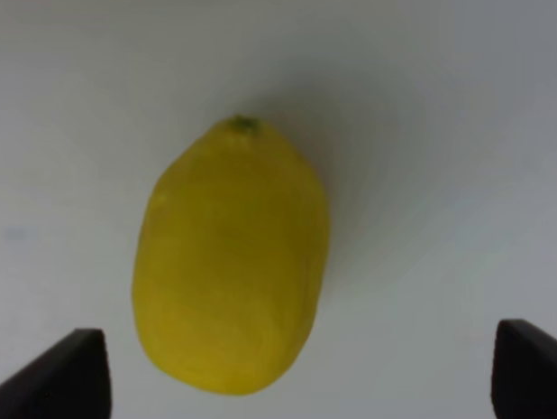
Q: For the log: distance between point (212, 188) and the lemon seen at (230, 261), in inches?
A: 0.8in
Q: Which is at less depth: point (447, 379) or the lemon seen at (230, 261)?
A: the lemon seen at (230, 261)
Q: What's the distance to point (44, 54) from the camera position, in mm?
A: 195mm
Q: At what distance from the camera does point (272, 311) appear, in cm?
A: 14.6cm
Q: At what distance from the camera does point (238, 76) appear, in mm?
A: 192mm
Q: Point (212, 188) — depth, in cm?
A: 15.1cm
